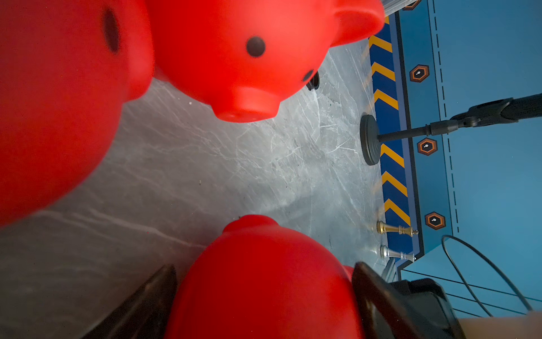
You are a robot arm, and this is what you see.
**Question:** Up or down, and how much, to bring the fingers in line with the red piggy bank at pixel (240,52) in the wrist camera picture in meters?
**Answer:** up 0.092

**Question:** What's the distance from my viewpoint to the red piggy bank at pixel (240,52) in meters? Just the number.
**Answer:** 0.071

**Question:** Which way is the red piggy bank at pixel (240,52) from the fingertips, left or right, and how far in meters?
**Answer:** left 0.009

